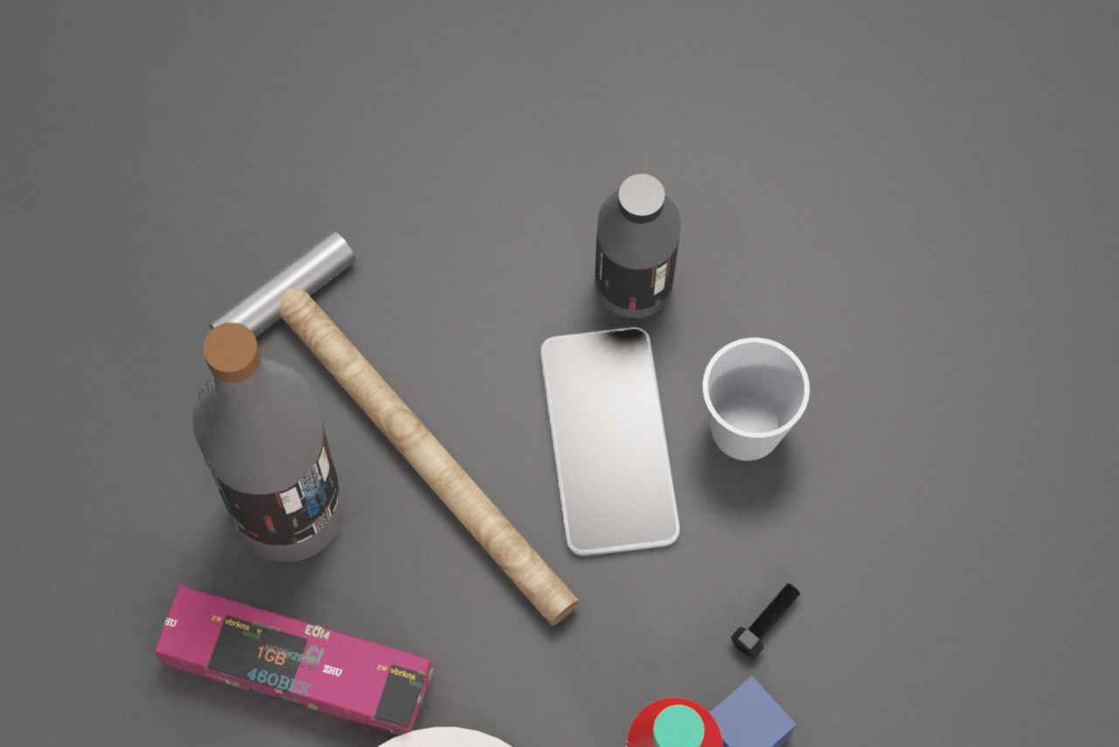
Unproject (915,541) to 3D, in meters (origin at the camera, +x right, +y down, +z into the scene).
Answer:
(0.243, 0.114, 1.524)

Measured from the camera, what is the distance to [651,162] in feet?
5.33

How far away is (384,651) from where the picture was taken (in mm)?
1458

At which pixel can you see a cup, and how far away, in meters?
[754,396], 1.557 meters

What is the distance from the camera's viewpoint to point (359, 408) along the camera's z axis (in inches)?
61.29

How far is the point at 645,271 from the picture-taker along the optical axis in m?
1.51

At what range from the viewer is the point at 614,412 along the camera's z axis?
1.55 metres

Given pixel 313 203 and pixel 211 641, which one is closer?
pixel 211 641

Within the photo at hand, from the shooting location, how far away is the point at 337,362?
1.54m

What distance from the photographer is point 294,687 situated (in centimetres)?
144.9

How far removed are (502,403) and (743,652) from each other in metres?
0.24

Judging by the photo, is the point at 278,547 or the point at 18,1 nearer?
the point at 278,547

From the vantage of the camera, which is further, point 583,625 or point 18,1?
point 18,1

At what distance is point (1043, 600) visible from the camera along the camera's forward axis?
151.0 cm

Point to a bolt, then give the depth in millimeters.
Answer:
(764, 623), 1488 millimeters

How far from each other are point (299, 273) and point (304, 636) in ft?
0.86

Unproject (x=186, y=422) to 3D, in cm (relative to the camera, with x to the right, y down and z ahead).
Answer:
(-25.9, 3.4, 155.2)

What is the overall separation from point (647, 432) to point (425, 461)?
0.15m

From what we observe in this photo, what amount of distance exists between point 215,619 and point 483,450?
8.66 inches
